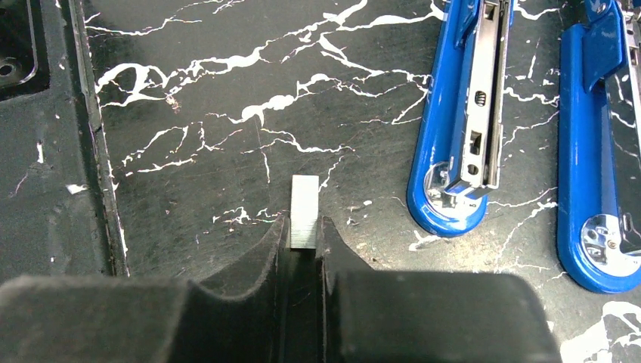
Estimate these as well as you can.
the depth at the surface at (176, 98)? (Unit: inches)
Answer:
6.8
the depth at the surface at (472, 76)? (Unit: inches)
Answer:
6.0
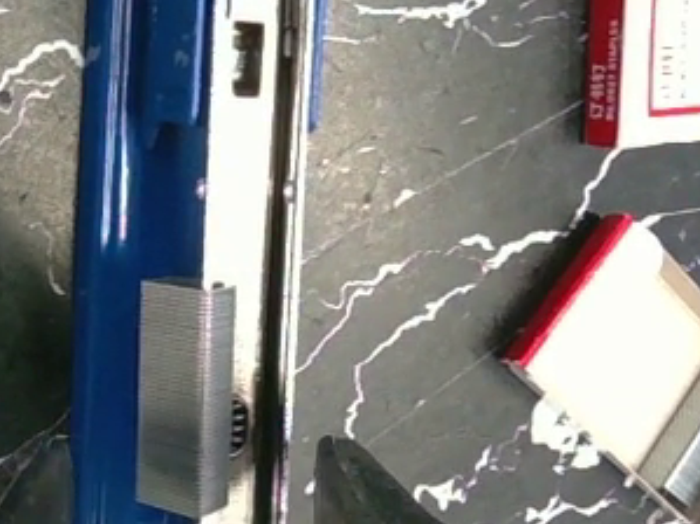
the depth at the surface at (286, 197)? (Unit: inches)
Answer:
6.0
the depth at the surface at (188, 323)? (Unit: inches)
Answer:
5.7
